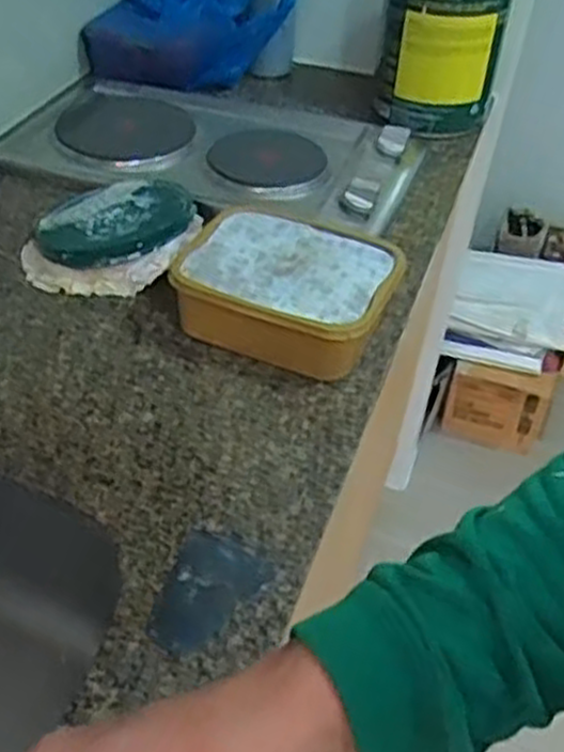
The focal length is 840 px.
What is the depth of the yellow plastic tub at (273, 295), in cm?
82.8
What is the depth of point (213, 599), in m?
0.602
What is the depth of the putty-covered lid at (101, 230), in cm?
91.7
